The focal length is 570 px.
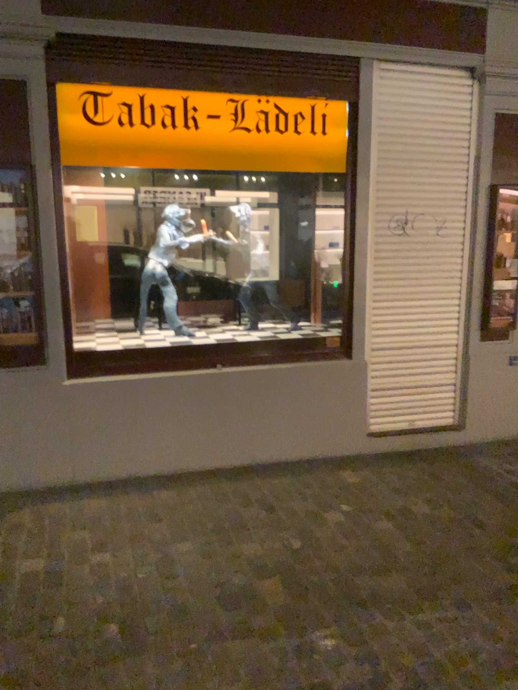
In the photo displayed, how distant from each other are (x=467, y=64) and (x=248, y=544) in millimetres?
3293

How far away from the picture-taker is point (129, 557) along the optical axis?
2691 millimetres

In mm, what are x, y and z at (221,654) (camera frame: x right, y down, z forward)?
(-134, 1161, 2100)

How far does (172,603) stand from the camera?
7.81 ft

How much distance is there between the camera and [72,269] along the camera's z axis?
11.2ft

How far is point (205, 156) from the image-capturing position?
351cm

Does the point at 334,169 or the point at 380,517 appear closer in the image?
the point at 380,517

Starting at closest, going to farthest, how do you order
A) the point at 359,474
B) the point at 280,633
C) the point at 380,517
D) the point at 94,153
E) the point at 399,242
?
the point at 280,633, the point at 380,517, the point at 94,153, the point at 359,474, the point at 399,242

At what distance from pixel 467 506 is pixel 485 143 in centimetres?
240

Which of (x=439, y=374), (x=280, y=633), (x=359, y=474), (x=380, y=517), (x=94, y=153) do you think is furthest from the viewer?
(x=439, y=374)

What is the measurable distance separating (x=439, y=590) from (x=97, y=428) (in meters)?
2.08

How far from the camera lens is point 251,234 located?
3924 millimetres

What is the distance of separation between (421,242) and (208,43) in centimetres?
187

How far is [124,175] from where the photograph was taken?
347cm

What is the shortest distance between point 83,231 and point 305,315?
6.29 ft

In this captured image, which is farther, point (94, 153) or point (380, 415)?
point (380, 415)

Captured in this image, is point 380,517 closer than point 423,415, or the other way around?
point 380,517

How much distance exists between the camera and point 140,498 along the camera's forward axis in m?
3.29

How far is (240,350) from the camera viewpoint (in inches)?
149

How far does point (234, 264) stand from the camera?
398cm

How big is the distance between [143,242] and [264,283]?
0.95m

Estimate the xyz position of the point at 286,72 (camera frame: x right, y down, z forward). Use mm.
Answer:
(171, -1613, 3500)

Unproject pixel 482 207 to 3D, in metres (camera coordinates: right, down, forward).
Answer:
(1.56, -0.90, 3.97)
